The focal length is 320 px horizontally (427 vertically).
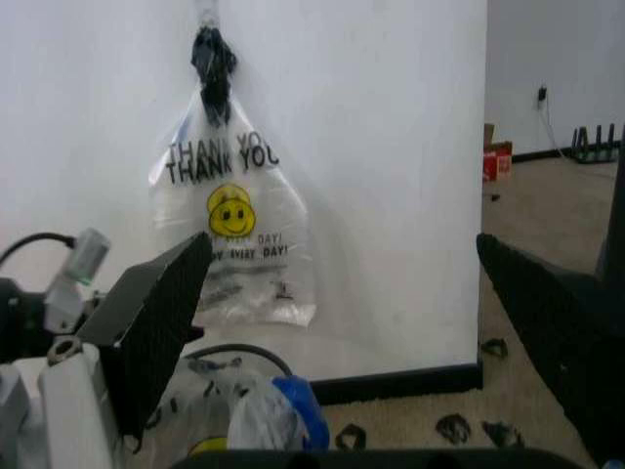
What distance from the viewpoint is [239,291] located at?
663 mm

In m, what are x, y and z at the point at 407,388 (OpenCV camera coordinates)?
(0.227, 0.263, 0.732)

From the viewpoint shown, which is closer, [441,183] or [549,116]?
[441,183]

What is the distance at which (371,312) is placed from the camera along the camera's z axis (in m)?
0.698

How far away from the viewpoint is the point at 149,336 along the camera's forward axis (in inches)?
3.27

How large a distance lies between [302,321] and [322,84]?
13.57 inches

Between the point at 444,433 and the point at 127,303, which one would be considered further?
the point at 444,433

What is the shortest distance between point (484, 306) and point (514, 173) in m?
1.775

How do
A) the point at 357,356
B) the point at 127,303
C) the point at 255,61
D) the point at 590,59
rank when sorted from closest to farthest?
1. the point at 127,303
2. the point at 255,61
3. the point at 357,356
4. the point at 590,59

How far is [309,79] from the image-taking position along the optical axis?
1.972ft

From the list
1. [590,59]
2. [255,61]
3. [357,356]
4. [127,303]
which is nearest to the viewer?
[127,303]

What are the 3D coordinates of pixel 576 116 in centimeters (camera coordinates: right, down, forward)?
(211.1, -71.3, 248.0)

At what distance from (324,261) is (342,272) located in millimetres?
42

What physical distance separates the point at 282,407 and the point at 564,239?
1.540 meters

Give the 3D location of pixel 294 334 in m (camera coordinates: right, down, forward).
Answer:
(-0.035, 0.164, 0.712)

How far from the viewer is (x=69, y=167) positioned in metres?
0.646

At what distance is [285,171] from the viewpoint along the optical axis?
636mm

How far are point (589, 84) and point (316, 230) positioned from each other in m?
2.916

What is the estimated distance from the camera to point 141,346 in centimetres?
7.9

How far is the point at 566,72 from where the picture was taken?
242.8 cm

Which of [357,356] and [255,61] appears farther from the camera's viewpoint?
[357,356]

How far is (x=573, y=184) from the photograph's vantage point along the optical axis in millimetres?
2000

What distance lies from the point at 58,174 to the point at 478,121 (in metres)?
0.851
